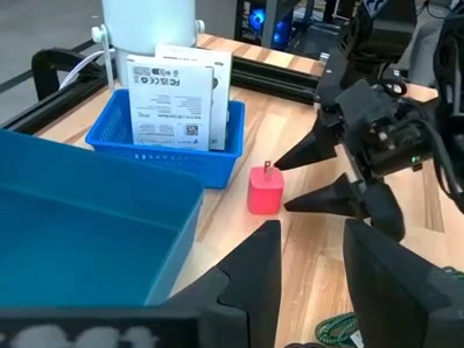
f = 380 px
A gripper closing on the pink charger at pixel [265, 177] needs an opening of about 3 cm.
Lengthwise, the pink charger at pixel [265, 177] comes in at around 6 cm.
